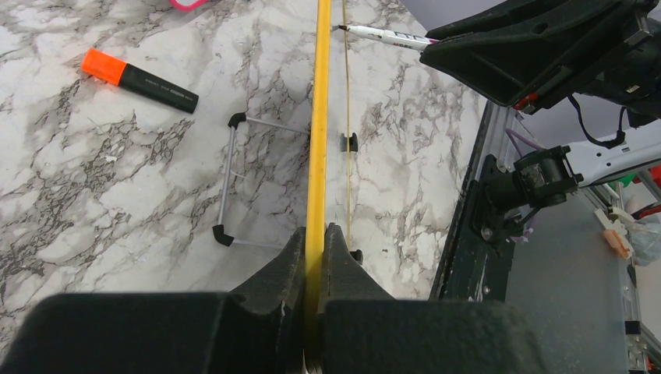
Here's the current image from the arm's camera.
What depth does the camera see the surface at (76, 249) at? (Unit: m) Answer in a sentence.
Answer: The depth of the surface at (76, 249) is 0.275m.
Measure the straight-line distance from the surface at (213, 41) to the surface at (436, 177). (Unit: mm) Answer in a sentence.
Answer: The straight-line distance between the surface at (213, 41) and the surface at (436, 177) is 391mm.
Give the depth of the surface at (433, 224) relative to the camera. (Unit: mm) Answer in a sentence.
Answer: Looking through the camera, the surface at (433, 224) is about 522mm away.
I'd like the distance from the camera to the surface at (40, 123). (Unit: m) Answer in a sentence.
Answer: Along the camera's viewing axis, the surface at (40, 123) is 0.292m out.
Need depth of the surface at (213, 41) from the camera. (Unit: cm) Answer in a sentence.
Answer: In camera coordinates, the surface at (213, 41) has a depth of 41.9cm.
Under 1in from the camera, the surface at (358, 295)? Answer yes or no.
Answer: no
